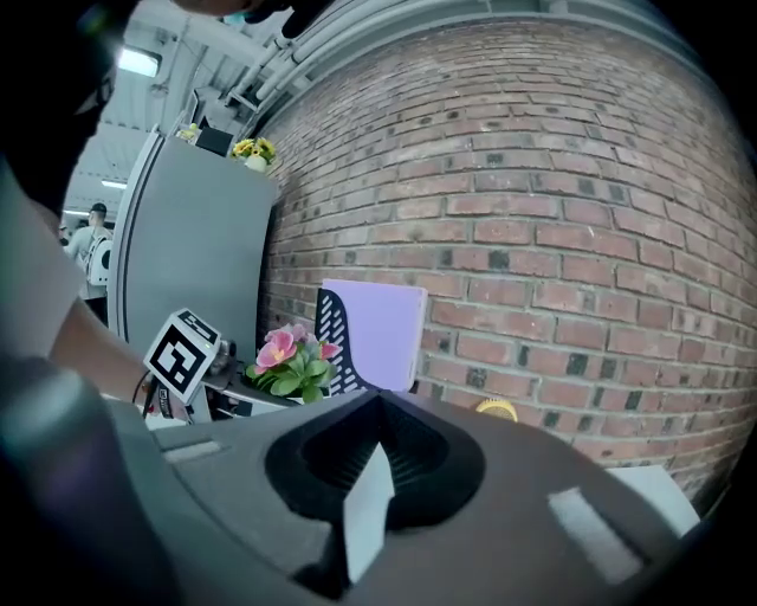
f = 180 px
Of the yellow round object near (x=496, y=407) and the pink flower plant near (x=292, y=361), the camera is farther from the yellow round object.
